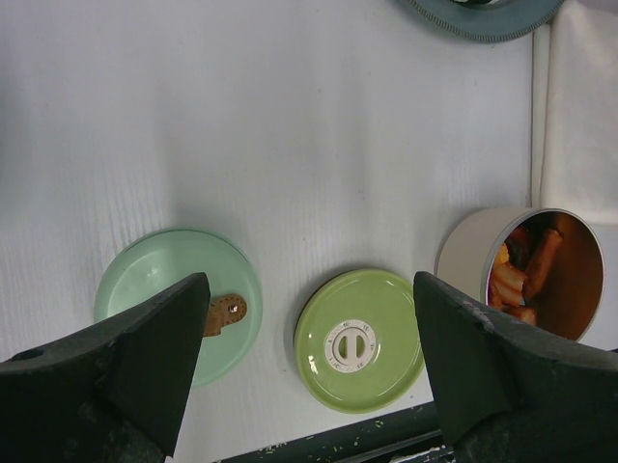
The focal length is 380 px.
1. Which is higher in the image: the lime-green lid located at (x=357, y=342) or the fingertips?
The fingertips.
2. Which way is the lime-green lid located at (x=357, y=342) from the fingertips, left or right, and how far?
Right: 0.036m.
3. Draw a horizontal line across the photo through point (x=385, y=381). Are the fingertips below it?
No.
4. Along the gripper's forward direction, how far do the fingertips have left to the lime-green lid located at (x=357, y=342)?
~0.039m.
